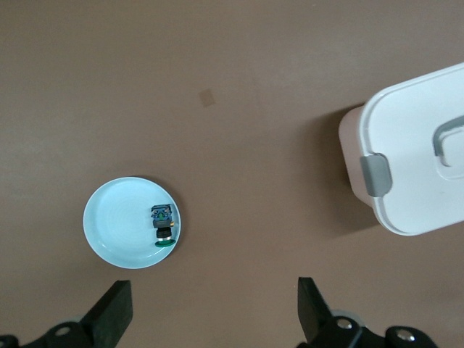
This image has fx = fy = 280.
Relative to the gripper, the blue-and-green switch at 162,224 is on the left.
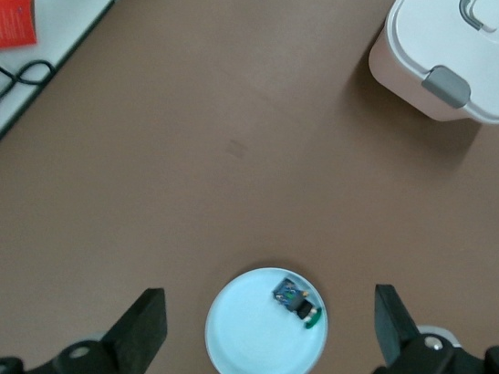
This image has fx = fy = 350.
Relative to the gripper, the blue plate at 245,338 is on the left.
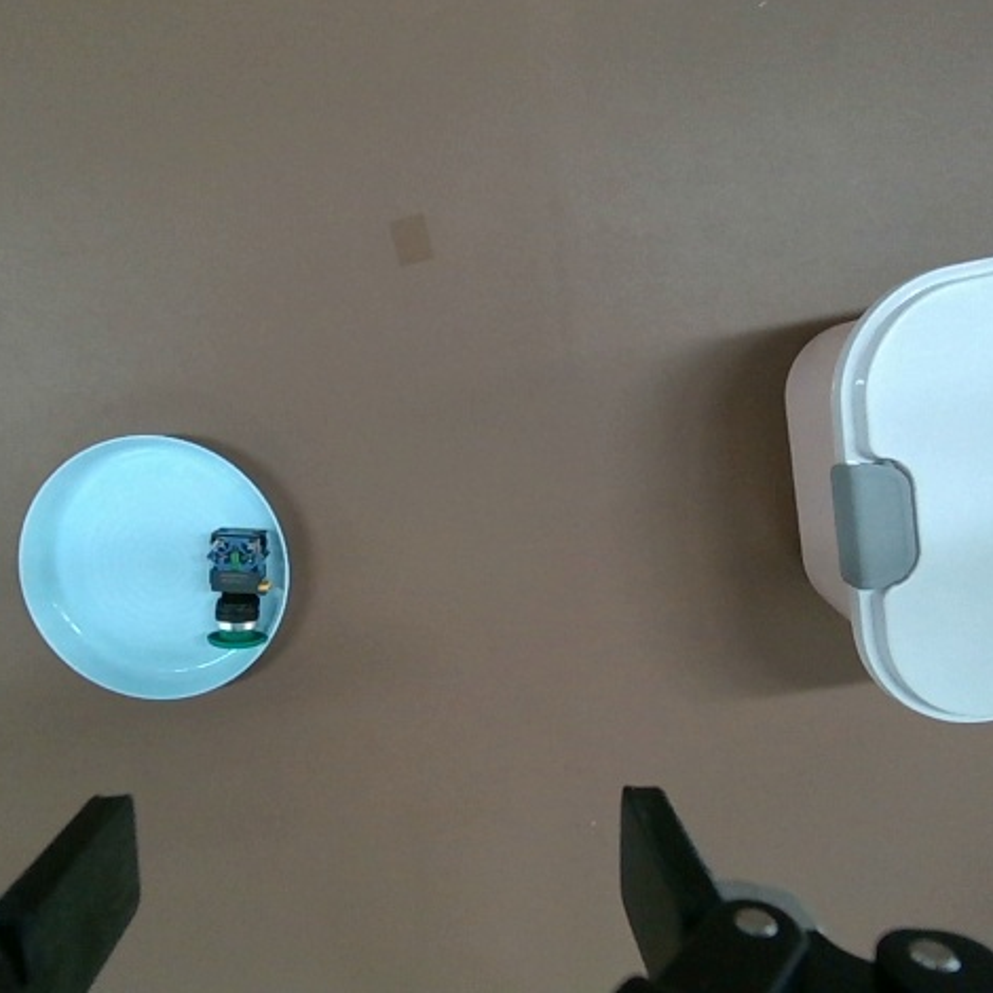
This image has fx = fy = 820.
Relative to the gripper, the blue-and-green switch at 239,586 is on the left.
